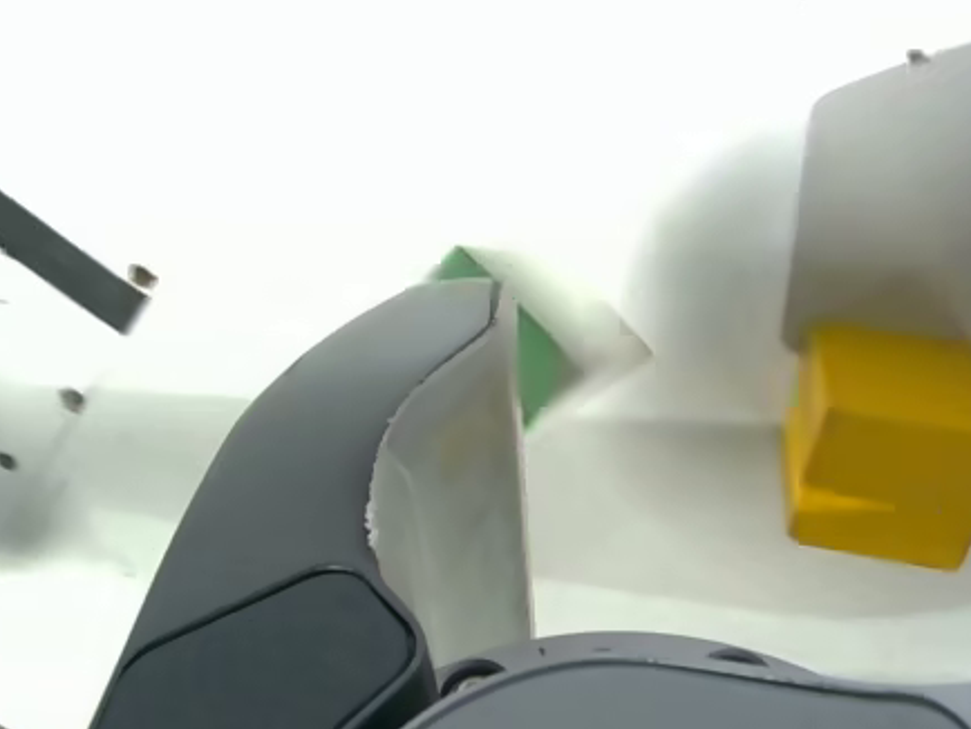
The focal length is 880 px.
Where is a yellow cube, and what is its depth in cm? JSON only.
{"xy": [898, 425], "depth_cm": 18.2}
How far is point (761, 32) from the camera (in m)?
0.183
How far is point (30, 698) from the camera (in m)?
0.412
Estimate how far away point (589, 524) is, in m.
0.271
